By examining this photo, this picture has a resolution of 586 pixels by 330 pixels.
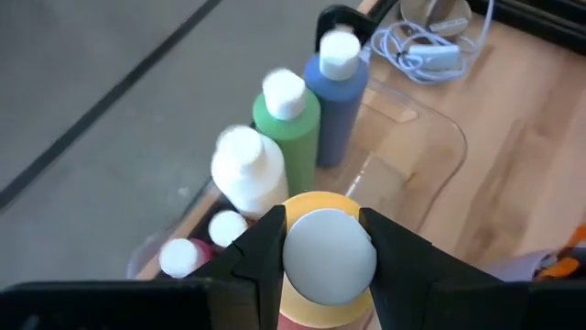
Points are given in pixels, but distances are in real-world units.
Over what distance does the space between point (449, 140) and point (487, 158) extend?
0.155 feet

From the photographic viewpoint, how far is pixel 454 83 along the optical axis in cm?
38.8

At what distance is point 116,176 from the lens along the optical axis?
1.291 m

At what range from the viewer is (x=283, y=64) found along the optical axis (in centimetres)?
148.7

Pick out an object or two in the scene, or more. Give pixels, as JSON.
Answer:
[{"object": "clear bin", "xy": [431, 156]}]

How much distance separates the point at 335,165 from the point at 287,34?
1404mm

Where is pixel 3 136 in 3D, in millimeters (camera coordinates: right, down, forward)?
(-1381, -151, 1388)

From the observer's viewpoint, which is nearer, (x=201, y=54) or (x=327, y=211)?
(x=327, y=211)

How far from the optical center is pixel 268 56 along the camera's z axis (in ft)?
4.954

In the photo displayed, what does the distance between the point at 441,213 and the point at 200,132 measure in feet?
3.967

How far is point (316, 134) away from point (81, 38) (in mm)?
1931

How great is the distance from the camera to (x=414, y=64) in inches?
14.92

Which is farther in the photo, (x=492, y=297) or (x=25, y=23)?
(x=25, y=23)

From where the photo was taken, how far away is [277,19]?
160.1cm

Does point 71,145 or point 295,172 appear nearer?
point 295,172

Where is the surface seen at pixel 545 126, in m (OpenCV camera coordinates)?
(0.307, -0.051, 0.361)

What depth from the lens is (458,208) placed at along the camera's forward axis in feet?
1.071

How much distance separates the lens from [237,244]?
0.248 ft
